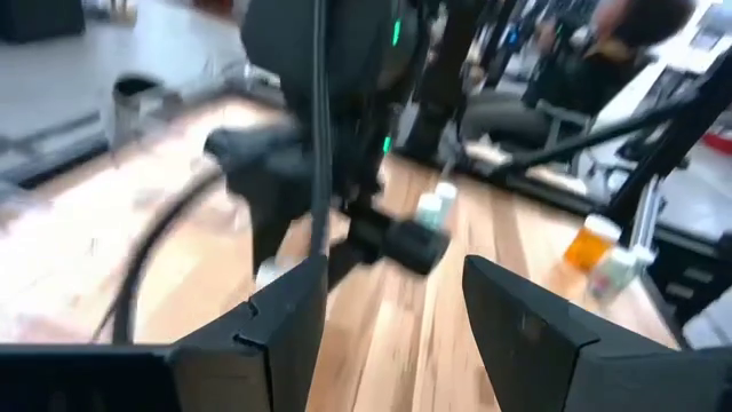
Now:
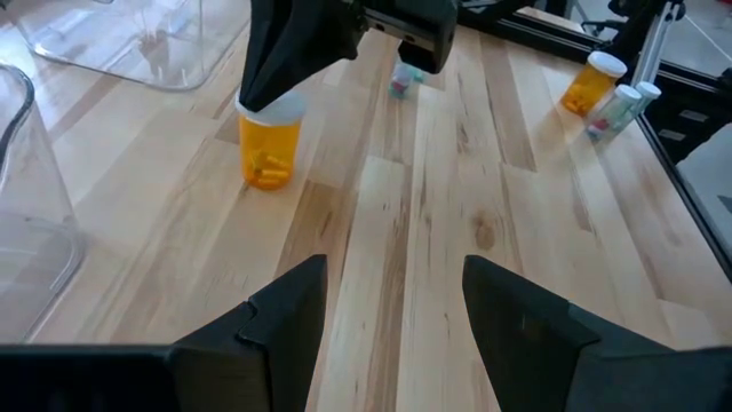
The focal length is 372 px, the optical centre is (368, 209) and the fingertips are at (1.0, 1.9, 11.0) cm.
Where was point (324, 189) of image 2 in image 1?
[340, 332]
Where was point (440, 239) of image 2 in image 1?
[445, 389]
